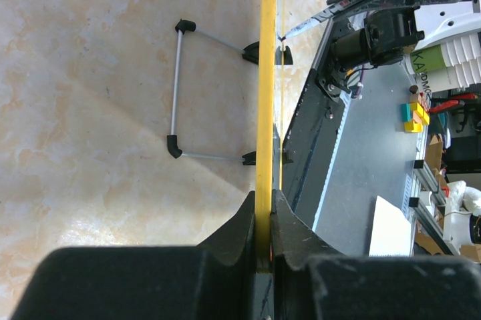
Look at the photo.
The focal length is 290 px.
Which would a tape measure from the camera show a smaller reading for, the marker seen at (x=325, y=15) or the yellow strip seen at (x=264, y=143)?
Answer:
the yellow strip
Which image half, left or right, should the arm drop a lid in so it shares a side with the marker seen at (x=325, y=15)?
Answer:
right
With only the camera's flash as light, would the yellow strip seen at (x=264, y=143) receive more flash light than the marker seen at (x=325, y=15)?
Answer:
yes
